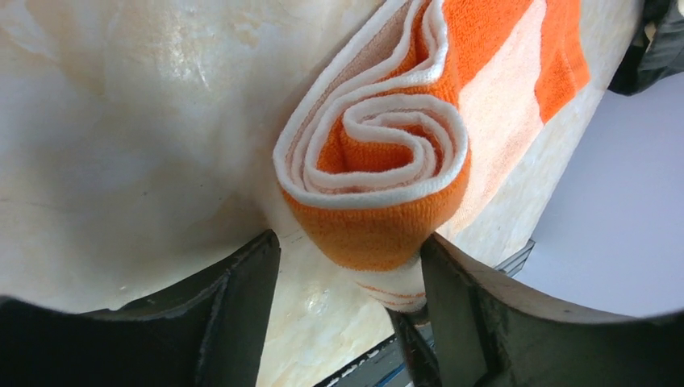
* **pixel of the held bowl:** not found
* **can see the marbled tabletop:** 1
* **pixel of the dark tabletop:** not found
